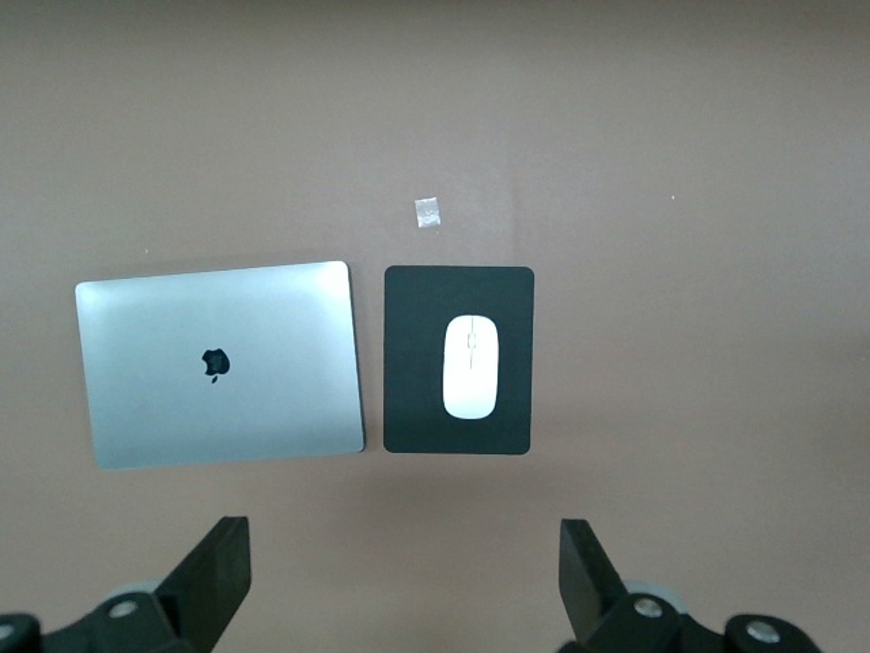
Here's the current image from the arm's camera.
Can you tell me whether the silver laptop or the white mouse is the bigger object?
The silver laptop is physically larger.
